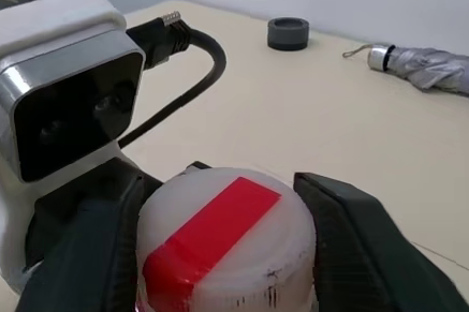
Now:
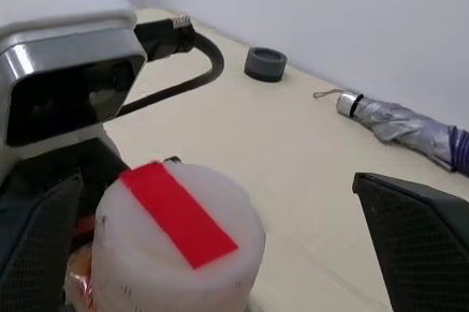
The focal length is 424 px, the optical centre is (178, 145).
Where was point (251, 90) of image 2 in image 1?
[278, 63]
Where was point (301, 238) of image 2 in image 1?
hidden
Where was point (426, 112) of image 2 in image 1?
[464, 51]
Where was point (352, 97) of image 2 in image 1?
[383, 49]
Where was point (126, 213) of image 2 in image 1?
moved
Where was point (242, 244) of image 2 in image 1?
moved
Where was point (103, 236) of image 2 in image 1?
moved
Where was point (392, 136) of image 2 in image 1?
[431, 83]
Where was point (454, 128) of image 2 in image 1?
out of view
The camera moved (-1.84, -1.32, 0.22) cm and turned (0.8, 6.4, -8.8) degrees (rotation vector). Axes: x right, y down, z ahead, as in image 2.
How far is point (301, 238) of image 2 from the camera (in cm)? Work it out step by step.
Match in image 1: hidden, so can't triangulate
Depth by eye ~ 37.6 cm
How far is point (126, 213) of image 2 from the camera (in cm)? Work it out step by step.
Match in image 1: it moved, so can't triangulate
Depth by eye ~ 10.1 cm
